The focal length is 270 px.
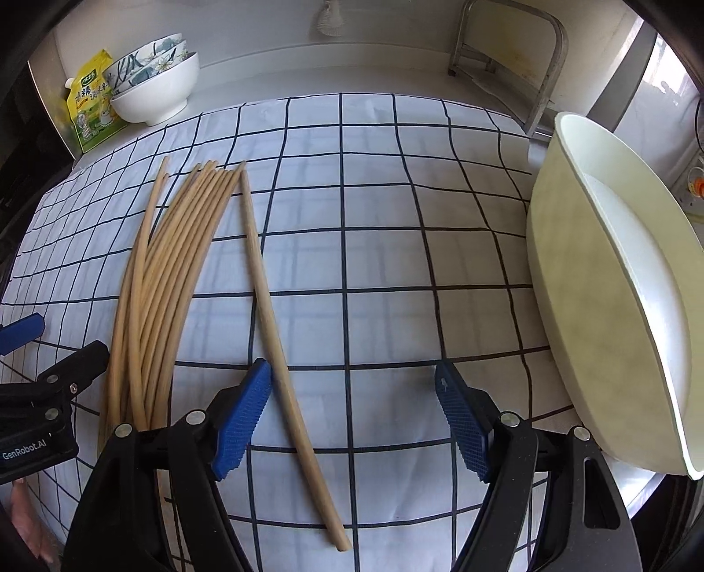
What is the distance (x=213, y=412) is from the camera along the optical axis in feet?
0.244

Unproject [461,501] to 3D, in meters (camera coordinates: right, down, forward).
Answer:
(0.051, 0.095, 0.094)

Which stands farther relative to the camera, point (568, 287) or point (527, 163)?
point (527, 163)

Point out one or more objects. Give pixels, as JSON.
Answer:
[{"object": "metal rack", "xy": [515, 49]}]

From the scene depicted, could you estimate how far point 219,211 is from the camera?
155mm

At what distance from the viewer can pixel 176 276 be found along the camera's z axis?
0.443ft

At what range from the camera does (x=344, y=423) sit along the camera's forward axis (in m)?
0.111

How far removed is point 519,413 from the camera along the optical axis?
0.111m

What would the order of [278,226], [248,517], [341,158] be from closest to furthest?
1. [248,517]
2. [278,226]
3. [341,158]

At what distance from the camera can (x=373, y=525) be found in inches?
3.56

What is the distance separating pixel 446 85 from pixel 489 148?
0.190 meters

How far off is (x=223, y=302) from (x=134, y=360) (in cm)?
6.1

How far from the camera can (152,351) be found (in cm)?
11.6

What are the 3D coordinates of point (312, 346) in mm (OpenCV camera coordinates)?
(-20, 22, 126)

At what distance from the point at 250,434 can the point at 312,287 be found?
3.10 inches

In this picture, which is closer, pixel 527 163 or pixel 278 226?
pixel 278 226

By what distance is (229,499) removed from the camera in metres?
0.092

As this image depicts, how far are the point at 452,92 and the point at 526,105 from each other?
0.102 meters
